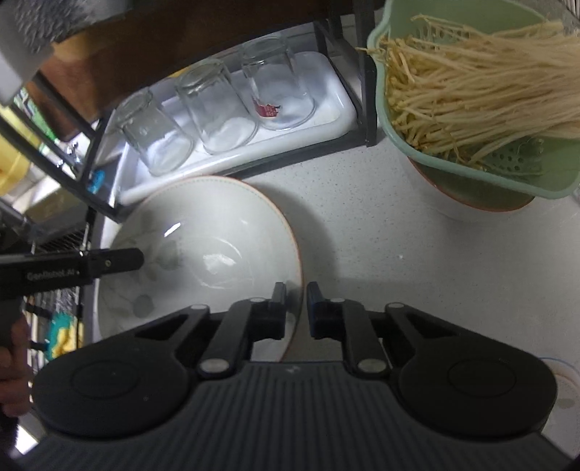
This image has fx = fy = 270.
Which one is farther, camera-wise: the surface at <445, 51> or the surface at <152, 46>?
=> surface at <152, 46>
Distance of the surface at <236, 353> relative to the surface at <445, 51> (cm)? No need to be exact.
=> 17
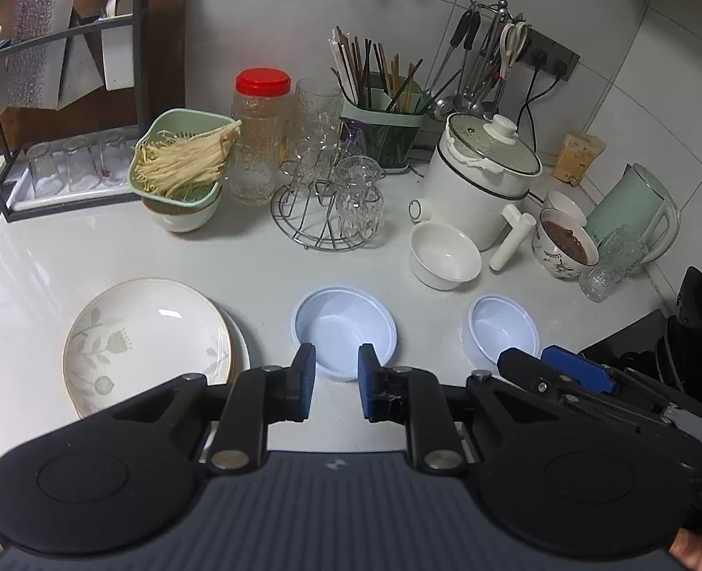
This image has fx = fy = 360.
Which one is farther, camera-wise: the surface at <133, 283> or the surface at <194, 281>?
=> surface at <194, 281>
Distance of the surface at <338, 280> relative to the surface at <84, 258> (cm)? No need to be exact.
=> 36
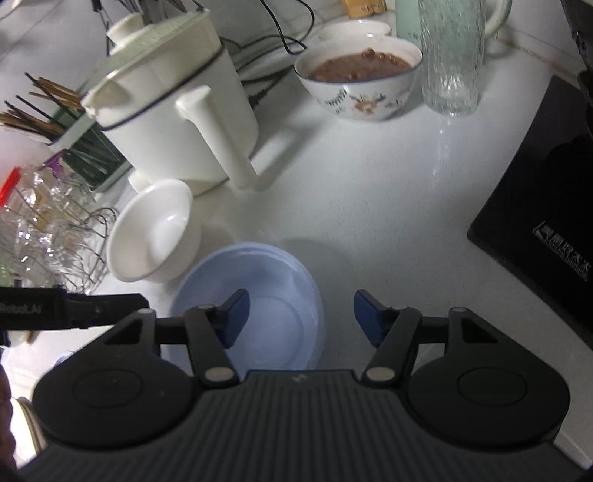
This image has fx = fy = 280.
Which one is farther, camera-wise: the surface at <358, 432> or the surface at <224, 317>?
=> surface at <224, 317>
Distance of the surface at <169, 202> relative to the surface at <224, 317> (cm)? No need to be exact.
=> 22
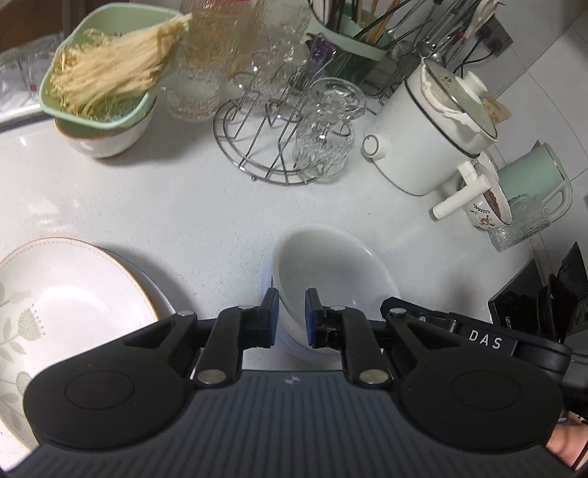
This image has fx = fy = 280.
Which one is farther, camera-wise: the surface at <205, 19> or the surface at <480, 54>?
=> surface at <480, 54>
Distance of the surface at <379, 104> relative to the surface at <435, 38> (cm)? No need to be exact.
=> 21
